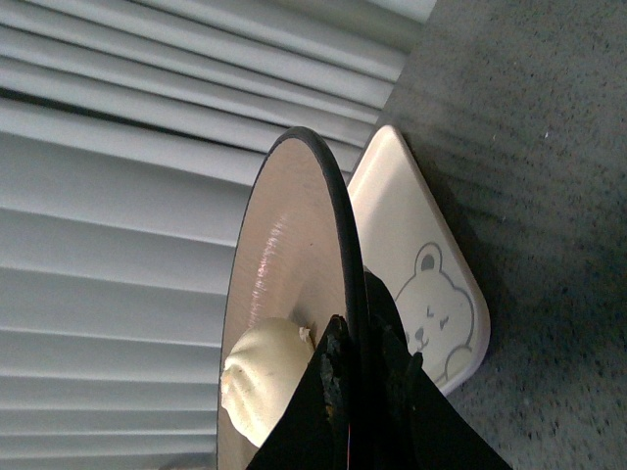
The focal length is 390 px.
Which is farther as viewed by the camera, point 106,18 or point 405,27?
point 405,27

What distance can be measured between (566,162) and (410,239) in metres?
0.141

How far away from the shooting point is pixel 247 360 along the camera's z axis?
16.5 centimetres

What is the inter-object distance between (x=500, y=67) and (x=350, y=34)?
184 mm

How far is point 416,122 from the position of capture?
0.353 metres

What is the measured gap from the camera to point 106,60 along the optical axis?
37.5 cm

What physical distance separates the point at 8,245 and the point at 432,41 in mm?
574

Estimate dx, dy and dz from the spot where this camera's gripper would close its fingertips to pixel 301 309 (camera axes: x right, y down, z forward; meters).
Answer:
(-0.014, 0.012, 0.092)

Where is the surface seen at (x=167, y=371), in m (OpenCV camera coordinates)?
(-0.297, 0.267, 0.783)

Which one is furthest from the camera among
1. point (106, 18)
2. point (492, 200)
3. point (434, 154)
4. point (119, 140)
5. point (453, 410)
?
point (119, 140)

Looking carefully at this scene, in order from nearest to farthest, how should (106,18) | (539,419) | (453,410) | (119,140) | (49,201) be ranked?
(453,410)
(539,419)
(106,18)
(119,140)
(49,201)

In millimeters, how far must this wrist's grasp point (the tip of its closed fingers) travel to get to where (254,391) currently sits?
76

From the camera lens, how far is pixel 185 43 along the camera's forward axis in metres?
0.373

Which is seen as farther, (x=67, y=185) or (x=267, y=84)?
(x=67, y=185)

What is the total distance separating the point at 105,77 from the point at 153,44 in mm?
60

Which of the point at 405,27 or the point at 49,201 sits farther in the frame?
the point at 49,201

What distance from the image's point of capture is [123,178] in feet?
1.588

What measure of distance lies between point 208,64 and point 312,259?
0.986 ft

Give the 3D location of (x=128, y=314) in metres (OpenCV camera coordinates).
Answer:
(-0.319, 0.129, 0.668)

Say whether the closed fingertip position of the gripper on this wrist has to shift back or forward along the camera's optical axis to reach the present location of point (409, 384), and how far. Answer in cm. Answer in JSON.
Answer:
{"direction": "back", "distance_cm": 2.9}

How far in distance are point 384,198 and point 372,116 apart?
0.122 m

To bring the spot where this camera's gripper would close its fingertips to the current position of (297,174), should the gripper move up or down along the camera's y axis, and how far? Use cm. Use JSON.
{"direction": "up", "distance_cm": 5.1}

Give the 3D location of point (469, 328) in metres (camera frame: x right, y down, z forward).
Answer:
(0.093, 0.053, 0.233)

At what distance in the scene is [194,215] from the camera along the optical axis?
51.9 centimetres

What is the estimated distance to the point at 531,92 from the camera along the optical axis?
8.93 inches

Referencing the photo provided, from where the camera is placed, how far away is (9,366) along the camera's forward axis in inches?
28.00

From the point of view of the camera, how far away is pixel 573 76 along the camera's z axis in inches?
7.91
